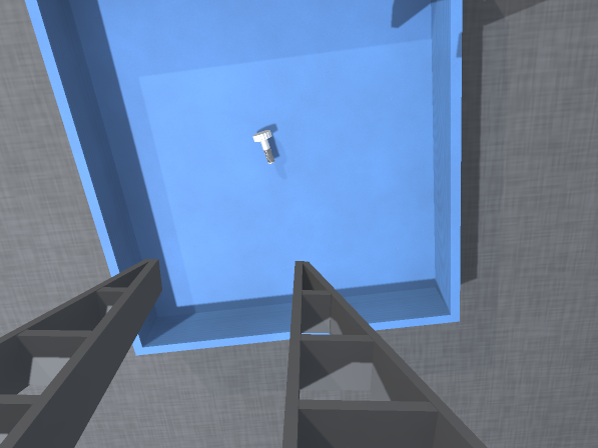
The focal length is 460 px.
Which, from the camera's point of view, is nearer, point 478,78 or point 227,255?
point 478,78

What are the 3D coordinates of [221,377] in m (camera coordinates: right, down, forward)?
(-0.064, 0.128, 0.379)

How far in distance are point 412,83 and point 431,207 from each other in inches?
3.40

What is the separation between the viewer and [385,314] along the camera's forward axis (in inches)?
12.55

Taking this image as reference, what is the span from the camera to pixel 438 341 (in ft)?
1.200

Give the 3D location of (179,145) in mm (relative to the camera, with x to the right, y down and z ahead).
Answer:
(-80, -52, 305)

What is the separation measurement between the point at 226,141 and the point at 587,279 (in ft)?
0.943

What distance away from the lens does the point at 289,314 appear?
0.334 m

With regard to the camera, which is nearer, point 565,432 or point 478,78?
point 478,78

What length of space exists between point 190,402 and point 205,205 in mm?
181

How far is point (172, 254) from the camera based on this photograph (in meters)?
0.334

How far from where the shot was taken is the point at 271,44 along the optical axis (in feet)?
0.925

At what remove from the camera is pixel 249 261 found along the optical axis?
0.336m

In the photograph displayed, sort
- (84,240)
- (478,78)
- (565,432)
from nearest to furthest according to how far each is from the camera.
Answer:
(478,78) → (84,240) → (565,432)

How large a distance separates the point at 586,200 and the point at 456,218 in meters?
0.114

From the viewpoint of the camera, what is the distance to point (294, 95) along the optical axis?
29.3cm

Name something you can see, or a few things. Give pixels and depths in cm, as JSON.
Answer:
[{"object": "bolt", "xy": [264, 144], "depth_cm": 29.6}, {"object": "tray", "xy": [214, 189], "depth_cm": 31.6}]

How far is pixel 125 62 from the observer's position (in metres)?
0.286
